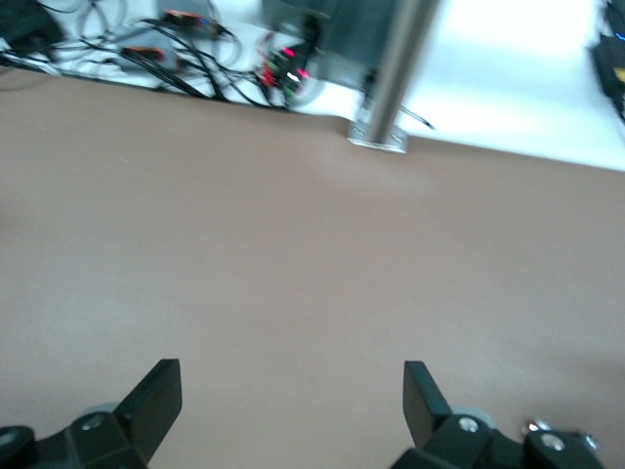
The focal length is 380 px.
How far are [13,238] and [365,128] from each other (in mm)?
502

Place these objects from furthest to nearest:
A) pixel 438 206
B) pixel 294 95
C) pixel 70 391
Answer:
pixel 294 95
pixel 438 206
pixel 70 391

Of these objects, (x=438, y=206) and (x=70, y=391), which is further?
(x=438, y=206)

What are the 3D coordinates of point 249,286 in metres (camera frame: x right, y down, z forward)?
(-0.085, 0.062, 0.486)

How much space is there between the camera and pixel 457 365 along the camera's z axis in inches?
18.28

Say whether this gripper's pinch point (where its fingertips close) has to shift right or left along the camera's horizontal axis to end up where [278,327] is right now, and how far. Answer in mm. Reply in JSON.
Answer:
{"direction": "left", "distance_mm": 35}

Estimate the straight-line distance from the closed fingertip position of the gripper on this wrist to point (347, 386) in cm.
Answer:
31.1

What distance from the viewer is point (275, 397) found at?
0.442 metres

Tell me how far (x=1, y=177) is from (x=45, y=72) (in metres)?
0.188

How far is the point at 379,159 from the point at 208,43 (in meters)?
0.340

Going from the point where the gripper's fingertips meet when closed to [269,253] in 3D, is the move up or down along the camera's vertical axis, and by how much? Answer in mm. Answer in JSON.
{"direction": "up", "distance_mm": 43}

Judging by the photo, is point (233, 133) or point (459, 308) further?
point (233, 133)

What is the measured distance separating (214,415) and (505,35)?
0.768 m

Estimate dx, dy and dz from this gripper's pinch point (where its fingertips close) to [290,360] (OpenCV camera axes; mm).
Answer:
(-20, 84, 293)

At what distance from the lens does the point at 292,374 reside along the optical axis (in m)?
0.452

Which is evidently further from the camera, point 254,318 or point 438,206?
point 438,206

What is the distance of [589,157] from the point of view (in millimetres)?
589

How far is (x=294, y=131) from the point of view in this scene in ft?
1.872

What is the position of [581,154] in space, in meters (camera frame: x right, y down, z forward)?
(0.419, -0.132, 0.591)

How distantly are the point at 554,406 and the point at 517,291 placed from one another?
143 millimetres

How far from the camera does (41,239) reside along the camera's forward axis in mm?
494

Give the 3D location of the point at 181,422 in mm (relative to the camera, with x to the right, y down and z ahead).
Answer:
(-153, 209, 427)

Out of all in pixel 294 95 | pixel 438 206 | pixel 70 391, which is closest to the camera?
pixel 70 391

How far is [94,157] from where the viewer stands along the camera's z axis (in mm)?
540

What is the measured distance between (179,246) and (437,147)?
1.322 feet

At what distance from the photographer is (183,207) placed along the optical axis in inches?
20.45

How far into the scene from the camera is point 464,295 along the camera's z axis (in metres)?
0.496
